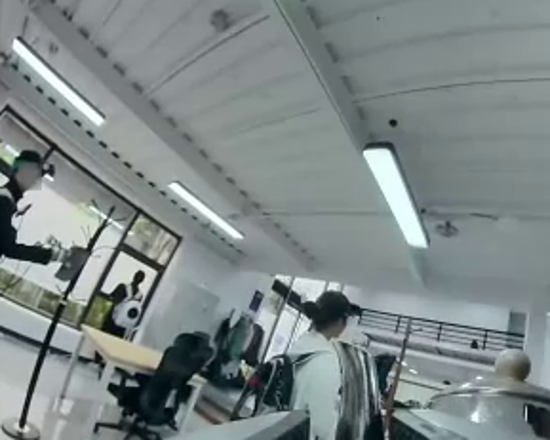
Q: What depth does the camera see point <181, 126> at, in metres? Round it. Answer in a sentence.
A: It's about 3.2 m away.
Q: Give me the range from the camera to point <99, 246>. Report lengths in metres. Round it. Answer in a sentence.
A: I'd estimate 4.5 m.
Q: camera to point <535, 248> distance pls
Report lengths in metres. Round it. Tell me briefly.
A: About 2.1 m from the camera.
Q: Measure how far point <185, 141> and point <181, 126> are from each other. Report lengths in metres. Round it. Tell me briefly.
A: About 0.2 m apart.
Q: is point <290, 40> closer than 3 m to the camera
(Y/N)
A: Y
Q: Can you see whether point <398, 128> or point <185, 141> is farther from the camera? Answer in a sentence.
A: Point <185, 141>, it's more distant.
